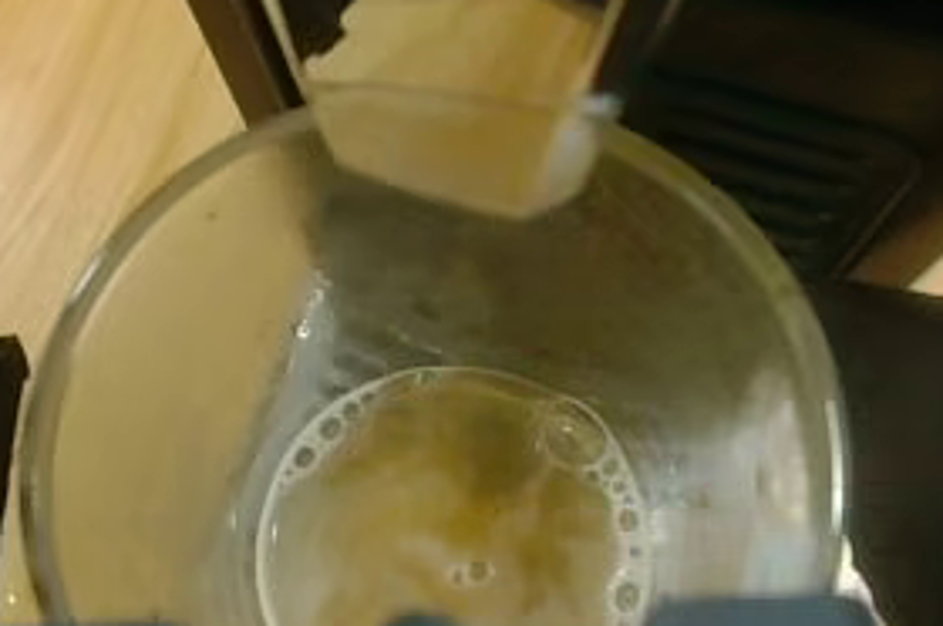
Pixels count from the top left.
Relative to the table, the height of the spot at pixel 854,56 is 12.4 centimeters.
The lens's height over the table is 19.2 centimeters.
